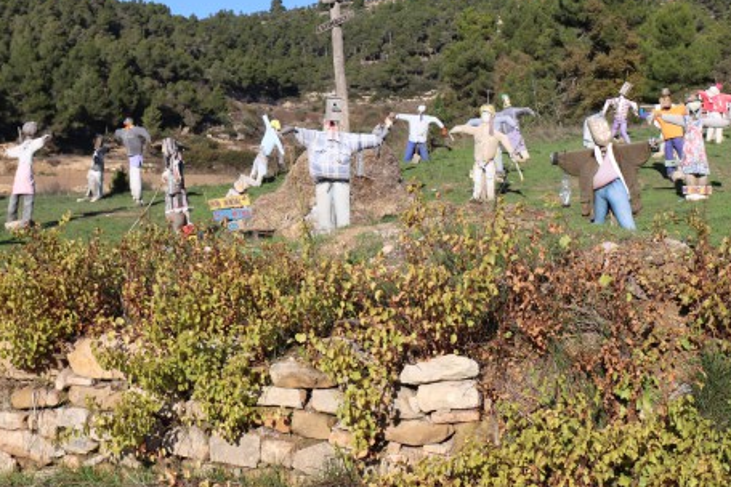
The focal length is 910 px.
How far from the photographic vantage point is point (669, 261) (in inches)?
280

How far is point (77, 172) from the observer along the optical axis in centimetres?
3758

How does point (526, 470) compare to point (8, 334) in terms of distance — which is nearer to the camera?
point (526, 470)

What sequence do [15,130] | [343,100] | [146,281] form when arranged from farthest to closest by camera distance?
[15,130], [343,100], [146,281]

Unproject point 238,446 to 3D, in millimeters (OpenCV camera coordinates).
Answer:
(-983, 1560, 7233)

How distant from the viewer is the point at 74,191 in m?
24.0

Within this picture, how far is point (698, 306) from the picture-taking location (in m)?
6.68

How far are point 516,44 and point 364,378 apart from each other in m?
49.1

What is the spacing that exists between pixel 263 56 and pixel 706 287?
6917 cm

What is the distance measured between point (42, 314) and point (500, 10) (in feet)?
245

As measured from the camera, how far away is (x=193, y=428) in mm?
7467

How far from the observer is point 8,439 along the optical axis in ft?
26.6

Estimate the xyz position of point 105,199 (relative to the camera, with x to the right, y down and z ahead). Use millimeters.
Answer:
(-5832, -1005, 20613)

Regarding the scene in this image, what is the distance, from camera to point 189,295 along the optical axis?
7453 mm

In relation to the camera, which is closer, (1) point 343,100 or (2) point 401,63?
(1) point 343,100

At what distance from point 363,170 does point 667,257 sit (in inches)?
298

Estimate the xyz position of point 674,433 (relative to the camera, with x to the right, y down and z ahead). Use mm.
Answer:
(2008, 1230, 5970)

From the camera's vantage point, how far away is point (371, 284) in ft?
22.8

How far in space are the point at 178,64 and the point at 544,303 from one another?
57.0 meters

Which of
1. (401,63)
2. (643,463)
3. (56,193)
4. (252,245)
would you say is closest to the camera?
(643,463)

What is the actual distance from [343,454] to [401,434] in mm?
436

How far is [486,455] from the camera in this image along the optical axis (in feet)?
19.9

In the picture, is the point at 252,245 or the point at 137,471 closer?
the point at 137,471
